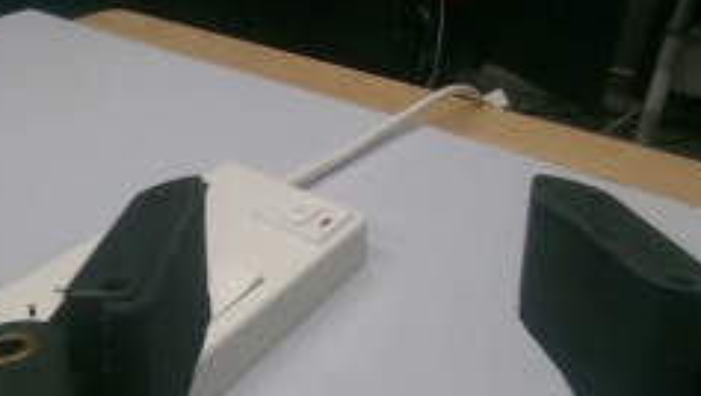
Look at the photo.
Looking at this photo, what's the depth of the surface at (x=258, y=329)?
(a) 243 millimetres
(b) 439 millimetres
a
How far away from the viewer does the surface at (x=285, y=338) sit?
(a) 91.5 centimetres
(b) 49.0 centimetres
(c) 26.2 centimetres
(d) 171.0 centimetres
c
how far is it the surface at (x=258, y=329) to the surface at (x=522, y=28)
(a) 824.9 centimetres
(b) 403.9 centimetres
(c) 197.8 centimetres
c
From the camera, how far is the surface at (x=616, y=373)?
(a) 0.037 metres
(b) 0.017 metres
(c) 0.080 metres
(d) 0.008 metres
c
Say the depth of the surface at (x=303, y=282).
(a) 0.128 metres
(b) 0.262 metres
b
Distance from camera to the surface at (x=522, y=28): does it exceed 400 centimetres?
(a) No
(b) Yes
a
